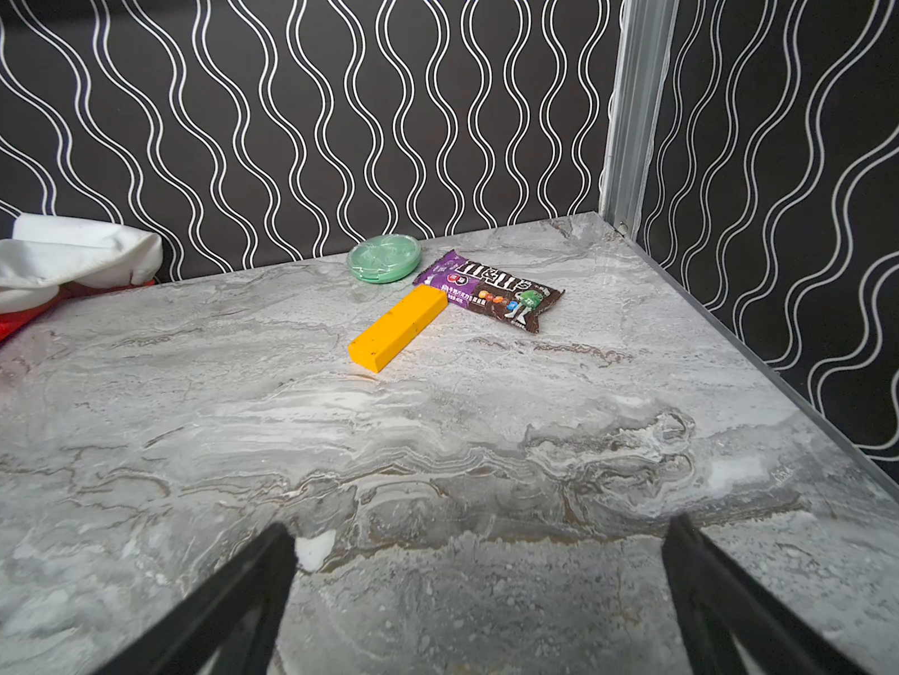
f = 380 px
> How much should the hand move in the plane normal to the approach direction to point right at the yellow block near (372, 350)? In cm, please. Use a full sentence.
The in-plane displacement from the gripper axis to the yellow block near (372, 350) amounts to 7.6 centimeters left and 5.4 centimeters down.
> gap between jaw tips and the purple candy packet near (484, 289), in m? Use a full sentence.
The straight-line distance between the gripper tips and the purple candy packet near (484, 289) is 0.245 meters.
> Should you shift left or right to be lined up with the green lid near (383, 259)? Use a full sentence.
From the hand's current position, the green lid near (383, 259) is to the left.
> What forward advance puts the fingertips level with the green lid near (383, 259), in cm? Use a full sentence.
The forward distance from the fingertips along the tool axis to the green lid near (383, 259) is 30.3 centimeters.
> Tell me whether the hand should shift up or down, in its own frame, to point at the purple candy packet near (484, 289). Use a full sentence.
To aim directly at the purple candy packet near (484, 289), the end effector must shift, in its own frame, down.
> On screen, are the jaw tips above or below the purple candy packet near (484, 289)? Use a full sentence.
The jaw tips appear below the purple candy packet near (484, 289) in the camera image.
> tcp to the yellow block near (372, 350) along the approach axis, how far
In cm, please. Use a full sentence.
For the fingertips to be even with the yellow block near (372, 350), the arm must advance 18.4 centimeters.
